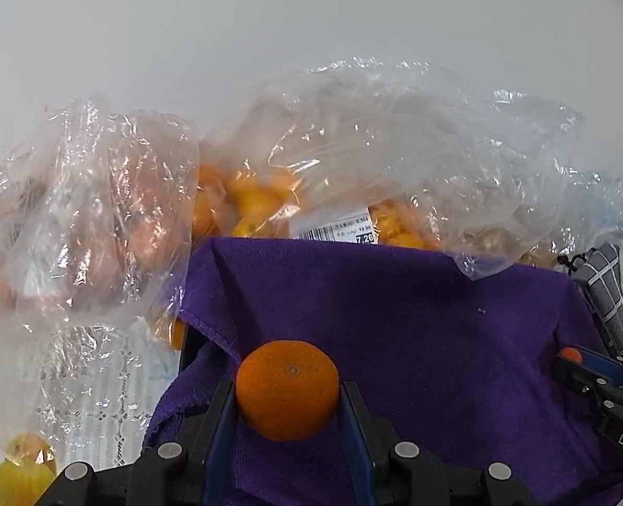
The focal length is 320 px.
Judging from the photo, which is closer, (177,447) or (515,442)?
(177,447)

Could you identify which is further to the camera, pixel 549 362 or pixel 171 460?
pixel 549 362

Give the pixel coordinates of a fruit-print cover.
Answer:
[22, 473]

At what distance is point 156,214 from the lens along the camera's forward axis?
0.169 m

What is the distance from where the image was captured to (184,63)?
7.73 inches

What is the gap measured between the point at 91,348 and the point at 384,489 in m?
0.181

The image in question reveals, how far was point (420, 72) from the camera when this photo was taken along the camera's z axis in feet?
0.658

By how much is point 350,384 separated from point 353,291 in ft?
0.325

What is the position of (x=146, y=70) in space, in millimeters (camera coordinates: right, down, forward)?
(-119, -146, 193)

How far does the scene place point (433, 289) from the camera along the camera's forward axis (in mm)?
213

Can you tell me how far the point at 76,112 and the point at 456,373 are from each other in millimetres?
294

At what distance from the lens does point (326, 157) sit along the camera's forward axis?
0.686ft

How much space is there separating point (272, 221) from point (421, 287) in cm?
10.9

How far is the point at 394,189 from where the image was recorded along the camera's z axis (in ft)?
0.741

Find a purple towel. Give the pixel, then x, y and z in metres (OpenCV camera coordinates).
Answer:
(422,342), at (0.074, 0.056, 0.196)

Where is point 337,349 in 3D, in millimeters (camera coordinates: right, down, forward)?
(16, 57, 183)

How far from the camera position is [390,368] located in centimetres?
17.9

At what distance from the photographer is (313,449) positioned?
13.9 centimetres
